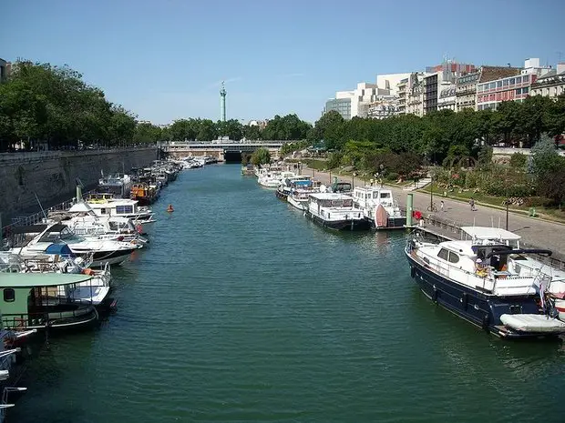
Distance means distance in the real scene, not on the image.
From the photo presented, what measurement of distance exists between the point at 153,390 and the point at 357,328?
32.3 feet

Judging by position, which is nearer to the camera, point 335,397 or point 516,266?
point 335,397

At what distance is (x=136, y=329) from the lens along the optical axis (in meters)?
27.4

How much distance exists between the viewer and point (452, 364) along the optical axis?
78.1 feet

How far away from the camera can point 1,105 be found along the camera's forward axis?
2496 inches

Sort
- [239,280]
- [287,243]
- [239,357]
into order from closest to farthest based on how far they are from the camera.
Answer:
1. [239,357]
2. [239,280]
3. [287,243]

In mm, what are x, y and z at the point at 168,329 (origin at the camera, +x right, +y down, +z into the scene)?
(-4955, 5133, 27344)

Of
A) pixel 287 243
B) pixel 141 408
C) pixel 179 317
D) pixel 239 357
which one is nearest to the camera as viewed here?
pixel 141 408

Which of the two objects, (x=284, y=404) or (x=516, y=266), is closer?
(x=284, y=404)

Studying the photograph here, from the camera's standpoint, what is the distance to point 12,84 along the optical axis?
219 ft

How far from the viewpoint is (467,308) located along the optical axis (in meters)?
27.6

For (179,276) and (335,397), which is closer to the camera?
(335,397)

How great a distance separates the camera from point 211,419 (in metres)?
19.4

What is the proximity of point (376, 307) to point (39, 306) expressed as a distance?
15.3 m

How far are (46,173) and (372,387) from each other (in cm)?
5528

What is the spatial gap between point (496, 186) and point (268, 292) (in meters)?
32.4

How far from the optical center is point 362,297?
32250 mm

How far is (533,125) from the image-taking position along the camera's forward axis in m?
74.4

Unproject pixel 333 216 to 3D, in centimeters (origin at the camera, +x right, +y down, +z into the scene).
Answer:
(446, 47, 5462)

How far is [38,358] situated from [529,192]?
4263 cm

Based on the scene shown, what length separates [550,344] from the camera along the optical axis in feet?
81.7

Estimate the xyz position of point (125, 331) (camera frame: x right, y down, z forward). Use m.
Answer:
(-6.77, 5.18, 27.17)

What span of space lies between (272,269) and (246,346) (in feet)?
44.0
